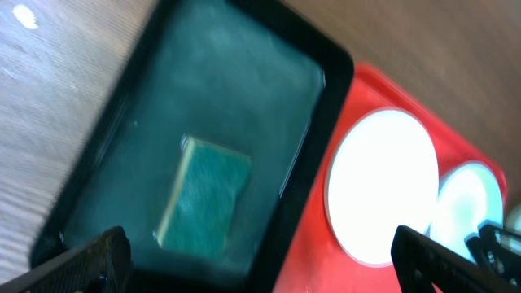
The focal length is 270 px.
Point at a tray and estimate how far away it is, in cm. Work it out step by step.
Pixel: (190, 92)
Opposite edges: (102, 114), (309, 192)
Span in pixels = √((309 - 102)² + (192 - 114)²) = 221 px
Real span ≈ 19.1 cm
Distance = focal length · real span / span in pixels = 270 · 19.1 / 221 = 23.3 cm
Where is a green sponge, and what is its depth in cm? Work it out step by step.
Pixel: (214, 167)
Opposite edges: (188, 254), (220, 147)
Span in pixels = √((220 - 188)² + (254 - 147)²) = 112 px
Real span ≈ 9.2 cm
Distance = focal length · real span / span in pixels = 270 · 9.2 / 112 = 22.2 cm
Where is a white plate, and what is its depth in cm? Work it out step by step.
Pixel: (380, 188)
Opposite edges: (361, 262), (403, 112)
Span in pixels = √((403 - 361)² + (262 - 112)²) = 156 px
Real span ≈ 19.5 cm
Distance = focal length · real span / span in pixels = 270 · 19.5 / 156 = 33.8 cm
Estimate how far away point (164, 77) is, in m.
0.227
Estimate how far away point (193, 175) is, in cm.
21.6
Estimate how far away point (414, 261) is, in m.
0.081
